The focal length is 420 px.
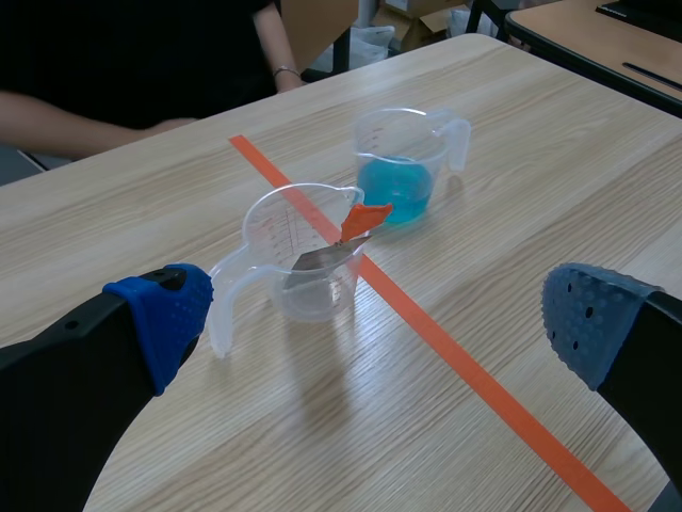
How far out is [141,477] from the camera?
0.903 feet

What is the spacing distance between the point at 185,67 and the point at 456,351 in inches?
24.57

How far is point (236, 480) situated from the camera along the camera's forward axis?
0.907 feet

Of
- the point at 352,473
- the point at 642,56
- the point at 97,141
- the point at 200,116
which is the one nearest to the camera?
the point at 352,473

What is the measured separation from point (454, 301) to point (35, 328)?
356 mm

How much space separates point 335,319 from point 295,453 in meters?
0.113

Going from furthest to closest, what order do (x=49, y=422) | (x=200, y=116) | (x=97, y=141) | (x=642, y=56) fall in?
(x=642, y=56)
(x=200, y=116)
(x=97, y=141)
(x=49, y=422)

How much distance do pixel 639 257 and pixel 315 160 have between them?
36.1 cm

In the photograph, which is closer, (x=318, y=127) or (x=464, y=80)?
(x=318, y=127)

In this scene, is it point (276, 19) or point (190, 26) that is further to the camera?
point (276, 19)

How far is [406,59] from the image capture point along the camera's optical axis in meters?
0.679

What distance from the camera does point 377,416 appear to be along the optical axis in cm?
30.7

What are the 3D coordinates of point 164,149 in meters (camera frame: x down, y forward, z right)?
(-0.140, 0.506, -0.218)

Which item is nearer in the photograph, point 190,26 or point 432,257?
point 432,257

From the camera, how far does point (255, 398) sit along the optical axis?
313mm

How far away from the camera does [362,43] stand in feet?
6.569

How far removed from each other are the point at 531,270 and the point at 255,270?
0.878 ft

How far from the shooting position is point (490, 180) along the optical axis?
1.598ft

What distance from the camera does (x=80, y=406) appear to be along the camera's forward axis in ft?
0.233

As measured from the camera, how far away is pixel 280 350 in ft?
1.112

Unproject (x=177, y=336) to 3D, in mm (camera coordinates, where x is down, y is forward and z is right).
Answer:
(17, 98, -39)

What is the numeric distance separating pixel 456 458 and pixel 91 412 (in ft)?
0.889

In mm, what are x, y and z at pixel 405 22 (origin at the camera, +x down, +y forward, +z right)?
(-1319, 2263, 334)
